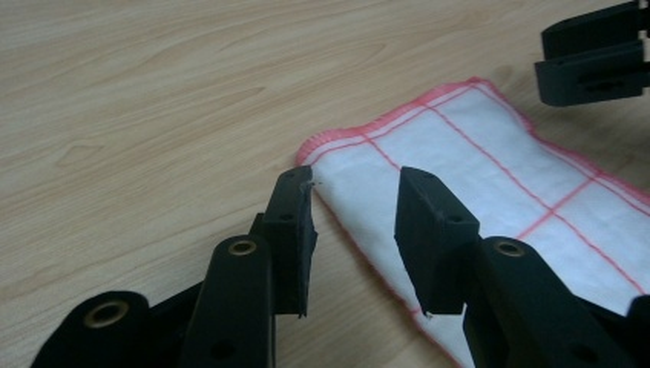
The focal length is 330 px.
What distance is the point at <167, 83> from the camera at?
0.197 metres
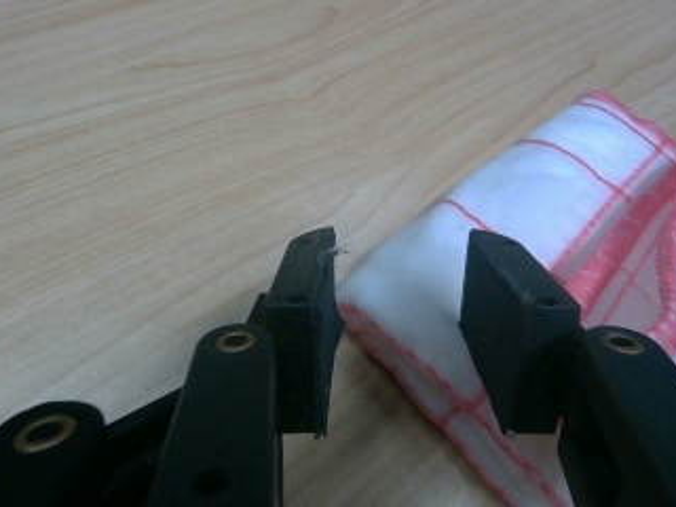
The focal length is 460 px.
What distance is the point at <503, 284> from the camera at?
0.079 metres
